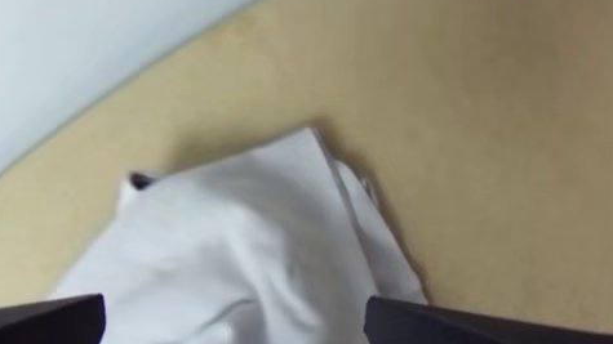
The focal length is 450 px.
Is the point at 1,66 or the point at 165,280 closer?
the point at 165,280

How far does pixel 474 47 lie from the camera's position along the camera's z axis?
0.879 ft

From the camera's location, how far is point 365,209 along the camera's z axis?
0.25 meters

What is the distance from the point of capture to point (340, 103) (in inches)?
10.93

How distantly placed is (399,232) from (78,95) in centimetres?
28.6

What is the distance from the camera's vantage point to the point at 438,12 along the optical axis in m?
0.28

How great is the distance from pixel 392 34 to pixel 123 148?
0.21m

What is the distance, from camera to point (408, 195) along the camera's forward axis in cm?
24.4

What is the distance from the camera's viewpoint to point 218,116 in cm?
29.8

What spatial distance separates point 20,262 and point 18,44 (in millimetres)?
175

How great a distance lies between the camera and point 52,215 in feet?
1.00

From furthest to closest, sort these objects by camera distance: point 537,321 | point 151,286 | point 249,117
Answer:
point 249,117 → point 151,286 → point 537,321

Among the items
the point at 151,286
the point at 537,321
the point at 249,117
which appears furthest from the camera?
the point at 249,117

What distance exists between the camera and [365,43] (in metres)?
0.29

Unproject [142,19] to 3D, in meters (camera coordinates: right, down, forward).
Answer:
(-0.126, -0.123, 0.322)

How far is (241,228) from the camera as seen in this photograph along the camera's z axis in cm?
21.8

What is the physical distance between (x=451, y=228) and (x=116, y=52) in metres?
0.28

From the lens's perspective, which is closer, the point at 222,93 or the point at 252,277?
the point at 252,277

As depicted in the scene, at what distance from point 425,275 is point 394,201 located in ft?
0.15

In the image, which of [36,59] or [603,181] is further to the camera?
[36,59]

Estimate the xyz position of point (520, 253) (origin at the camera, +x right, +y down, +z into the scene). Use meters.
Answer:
(0.115, 0.041, 0.215)

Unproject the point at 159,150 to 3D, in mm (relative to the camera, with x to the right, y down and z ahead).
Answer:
(-102, -16, 301)

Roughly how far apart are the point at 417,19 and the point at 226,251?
19.8cm
